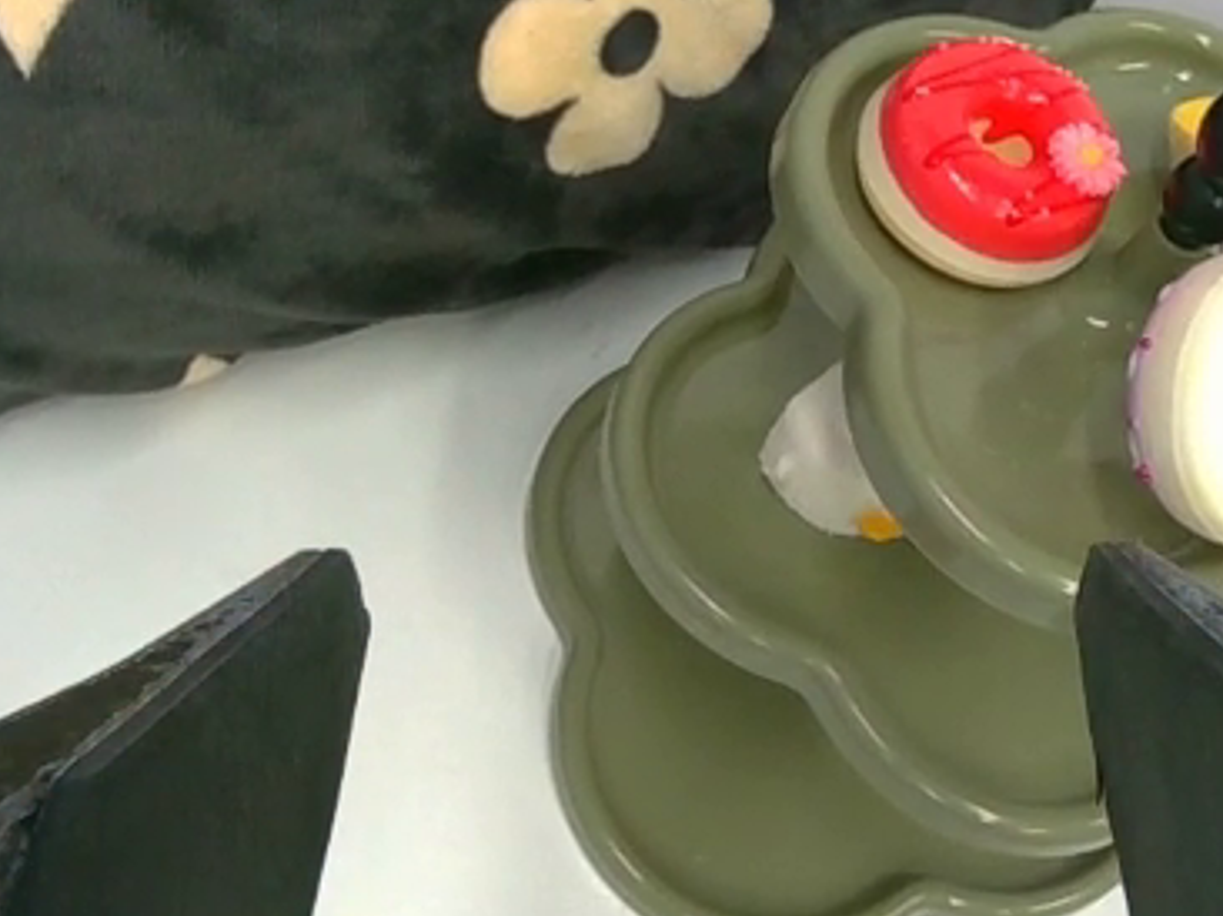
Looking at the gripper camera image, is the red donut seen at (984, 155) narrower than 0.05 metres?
No.
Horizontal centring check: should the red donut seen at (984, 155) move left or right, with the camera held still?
Left.
